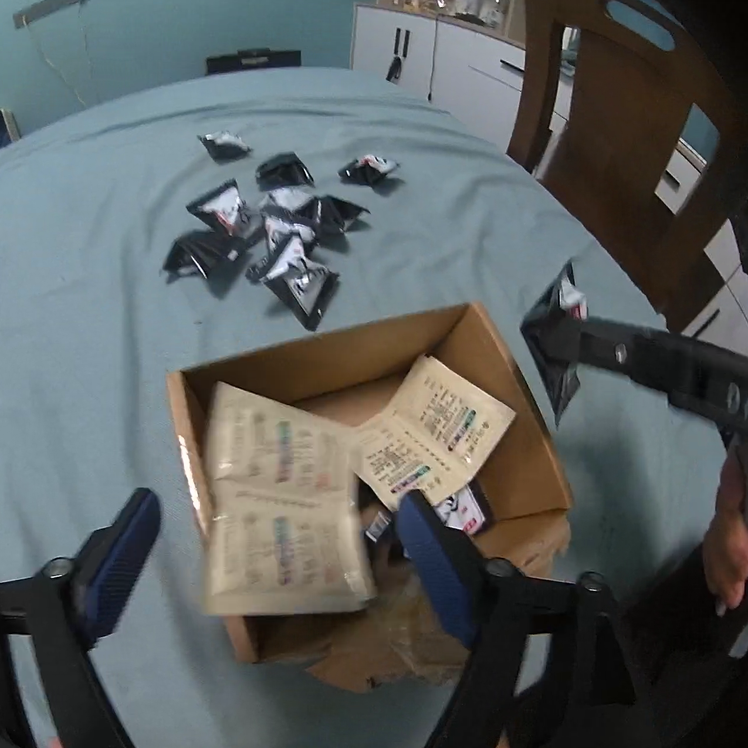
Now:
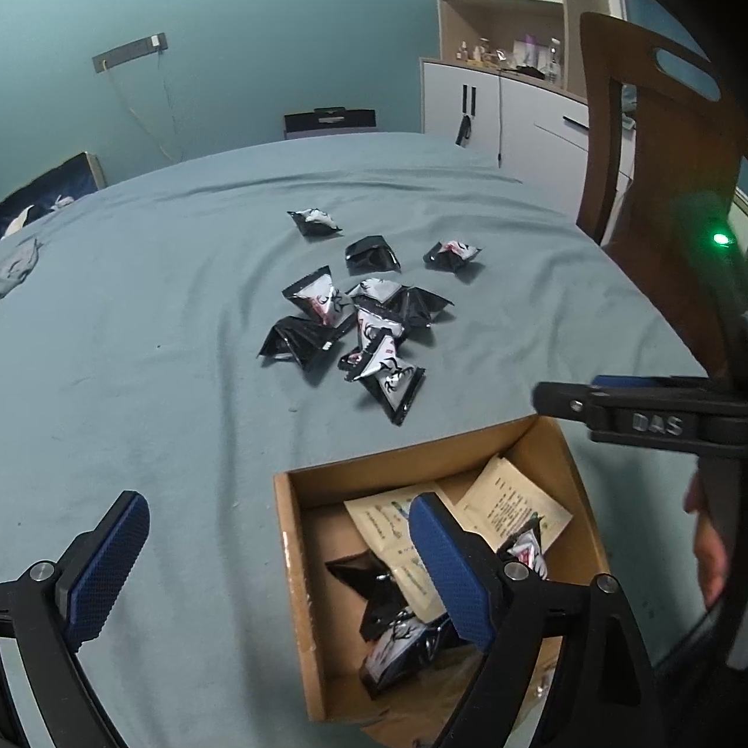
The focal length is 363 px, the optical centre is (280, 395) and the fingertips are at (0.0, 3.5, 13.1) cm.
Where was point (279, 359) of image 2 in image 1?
[184, 274]
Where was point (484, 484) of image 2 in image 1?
[412, 385]
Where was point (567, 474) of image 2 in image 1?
[504, 367]
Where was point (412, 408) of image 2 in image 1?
[327, 314]
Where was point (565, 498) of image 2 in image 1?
[504, 393]
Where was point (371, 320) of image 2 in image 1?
[279, 226]
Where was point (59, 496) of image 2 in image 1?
out of view
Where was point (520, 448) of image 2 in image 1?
[449, 344]
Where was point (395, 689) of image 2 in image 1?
[335, 618]
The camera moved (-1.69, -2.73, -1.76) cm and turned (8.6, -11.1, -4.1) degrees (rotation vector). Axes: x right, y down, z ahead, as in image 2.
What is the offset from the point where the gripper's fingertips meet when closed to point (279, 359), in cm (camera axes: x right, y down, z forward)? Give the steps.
In image 1: (184, 274)
Lens distortion: too large to triangulate
Depth by eye ≈ 32.0 cm
Right of the camera = (x - centre x) × depth / focal length = (279 - 280) × 32.0 / 363 = -0.1 cm
Down from the camera = (y - centre y) × depth / focal length = (359 - 395) × 32.0 / 363 = -3.2 cm
From the fingertips = (right, down, depth) - fingertips = (-0.1, -3.2, 32.0) - (0.0, 3.5, 13.1) = (-0.1, -6.7, 18.9) cm
Between the fingers? no
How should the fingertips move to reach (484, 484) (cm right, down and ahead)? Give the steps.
In image 1: (412, 385)
Lens distortion: too large to triangulate
Depth by eye ≈ 21.3 cm
Right of the camera ≈ 13.8 cm
Down from the camera ≈ 6.1 cm
From the fingertips = (right, down, depth) - fingertips = (13.8, 6.1, 21.3) - (0.0, 3.5, 13.1) = (13.8, 2.6, 8.2) cm
Between the fingers? no
